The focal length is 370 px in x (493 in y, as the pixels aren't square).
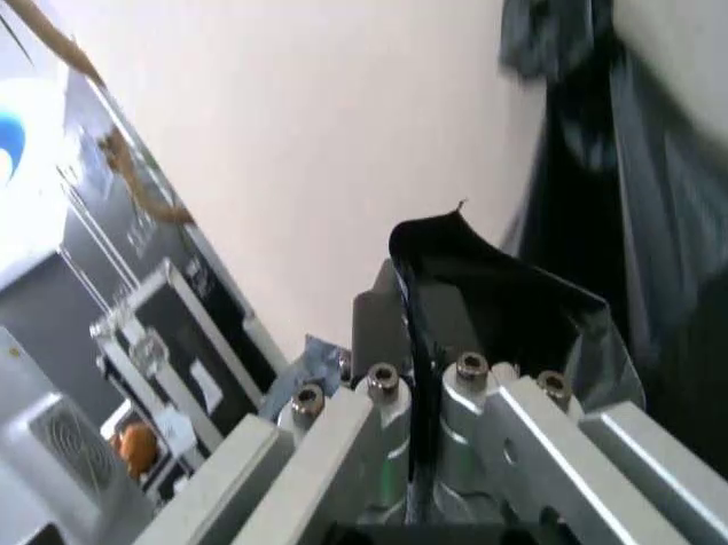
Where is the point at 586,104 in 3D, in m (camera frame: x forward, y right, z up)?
(0.256, 0.152, 0.086)

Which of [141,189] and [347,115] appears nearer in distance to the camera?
[347,115]

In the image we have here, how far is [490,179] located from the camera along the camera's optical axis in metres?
0.355

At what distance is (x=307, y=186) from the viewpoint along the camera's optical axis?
0.483 metres

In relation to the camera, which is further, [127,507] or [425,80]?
[127,507]

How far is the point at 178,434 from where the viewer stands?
3.505 feet

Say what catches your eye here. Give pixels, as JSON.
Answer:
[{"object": "garbage bag", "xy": [479, 283]}]

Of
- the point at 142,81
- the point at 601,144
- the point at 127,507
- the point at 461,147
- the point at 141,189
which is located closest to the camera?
the point at 601,144

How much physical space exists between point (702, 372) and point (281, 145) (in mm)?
436

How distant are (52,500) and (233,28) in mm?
1845

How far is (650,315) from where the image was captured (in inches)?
9.62

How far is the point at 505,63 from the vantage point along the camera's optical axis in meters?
0.282

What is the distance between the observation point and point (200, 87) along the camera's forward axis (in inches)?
19.79

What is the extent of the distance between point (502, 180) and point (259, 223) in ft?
1.196

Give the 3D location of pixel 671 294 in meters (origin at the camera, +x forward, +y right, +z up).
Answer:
(0.238, 0.195, -0.011)

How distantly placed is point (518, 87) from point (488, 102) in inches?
1.02

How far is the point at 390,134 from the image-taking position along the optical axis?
390 mm

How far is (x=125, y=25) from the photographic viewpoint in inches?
20.29
